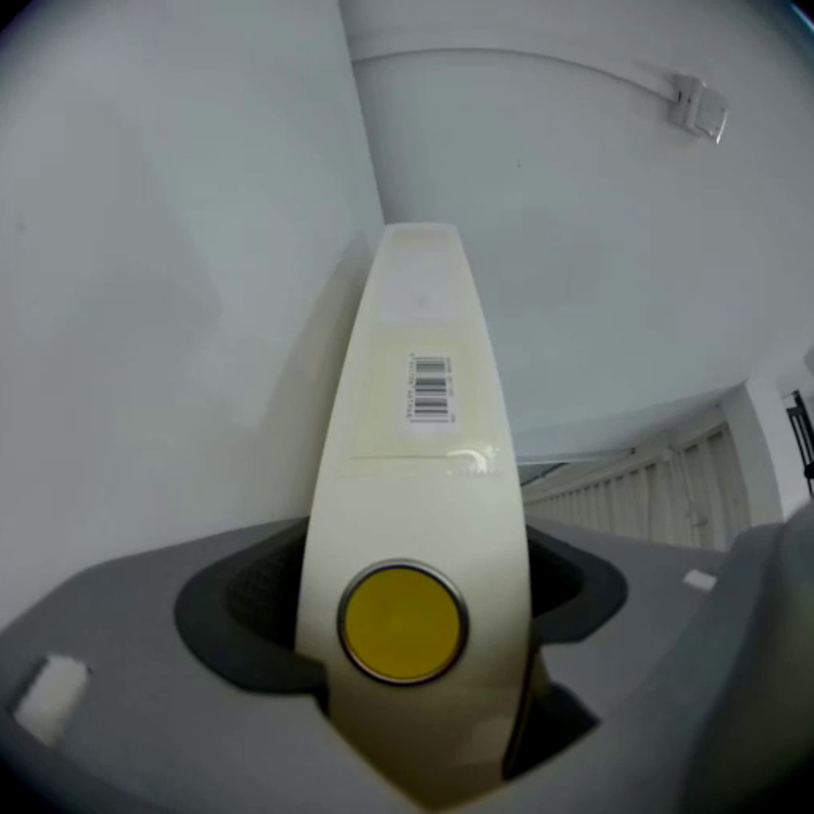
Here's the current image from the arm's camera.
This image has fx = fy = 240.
For a two-finger grasp, how wide is the barcode label at (430, 374)? Answer: 2 cm
